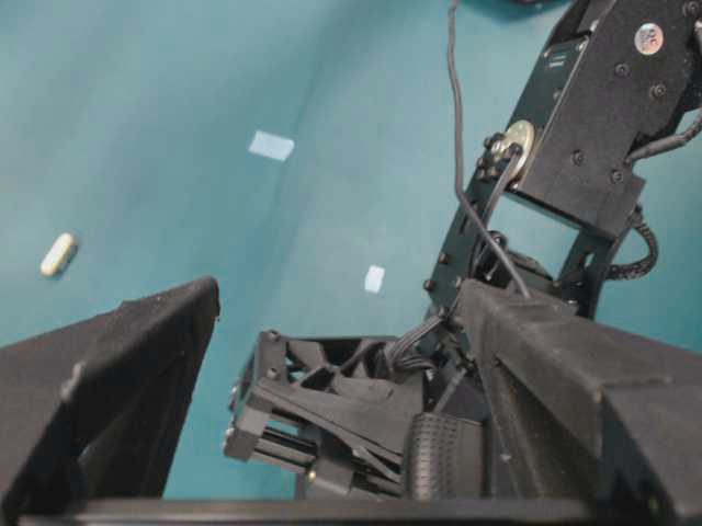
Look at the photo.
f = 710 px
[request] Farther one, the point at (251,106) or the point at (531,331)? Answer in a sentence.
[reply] The point at (251,106) is further.
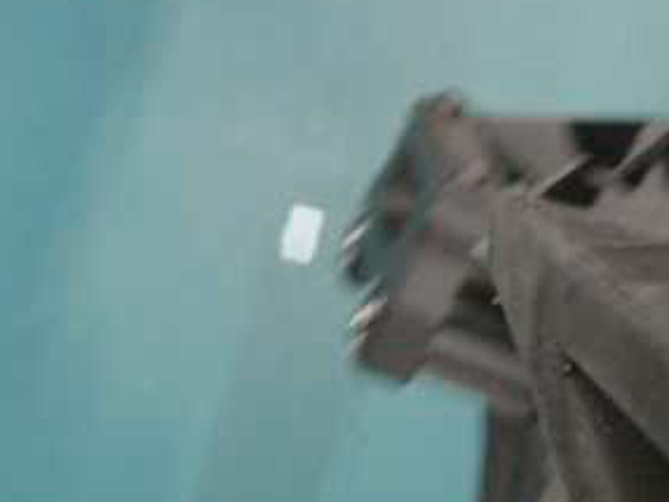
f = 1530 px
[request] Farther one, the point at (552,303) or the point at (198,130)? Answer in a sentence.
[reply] The point at (198,130) is further.
